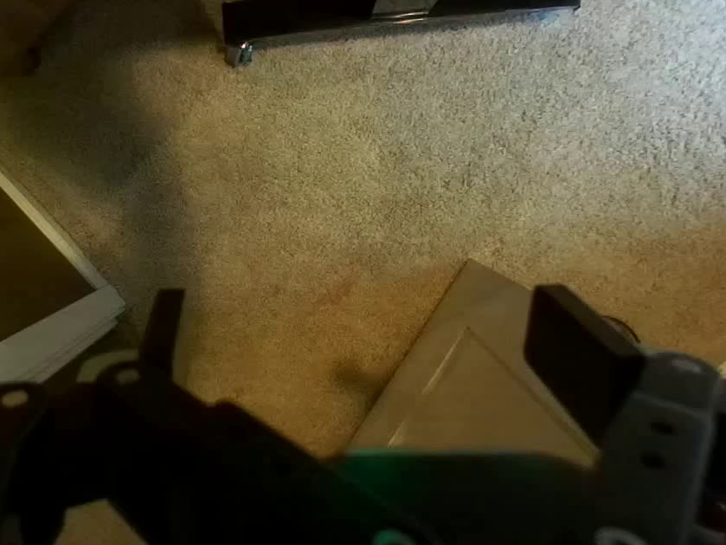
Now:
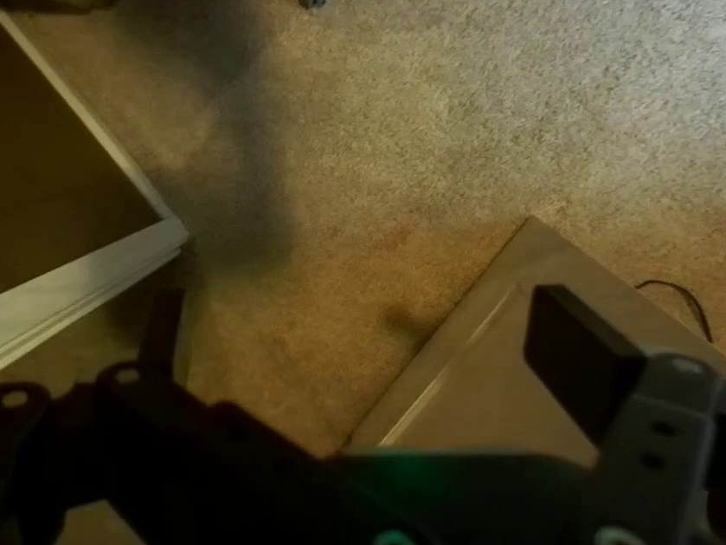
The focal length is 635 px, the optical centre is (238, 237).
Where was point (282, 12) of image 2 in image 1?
[209, 71]
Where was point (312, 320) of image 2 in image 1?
[261, 383]
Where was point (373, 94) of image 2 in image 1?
[304, 148]
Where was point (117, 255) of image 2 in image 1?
[49, 330]
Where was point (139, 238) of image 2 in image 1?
[72, 311]
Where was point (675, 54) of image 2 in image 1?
[584, 96]
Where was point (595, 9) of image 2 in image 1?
[507, 58]
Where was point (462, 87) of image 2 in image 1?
[391, 136]
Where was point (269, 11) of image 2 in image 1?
[195, 71]
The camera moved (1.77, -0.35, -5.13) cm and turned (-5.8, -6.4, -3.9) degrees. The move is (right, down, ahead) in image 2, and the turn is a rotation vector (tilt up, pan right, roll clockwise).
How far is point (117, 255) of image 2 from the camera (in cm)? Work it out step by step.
Match in image 1: (49, 330)
Lens distortion: small
With the camera's turn undone = (49, 330) rotated by (5.8, 6.4, 3.9) degrees = (122, 253)
Parallax in x = 122 - 117 = 5 px, too small to triangulate
Depth ≈ 114.5 cm
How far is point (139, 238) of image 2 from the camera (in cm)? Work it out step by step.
Match in image 1: (72, 311)
Lens distortion: small
With the camera's turn undone = (72, 311) rotated by (5.8, 6.4, 3.9) degrees = (144, 237)
Parallax in x = 144 - 139 = 5 px, too small to triangulate
Depth ≈ 126.6 cm
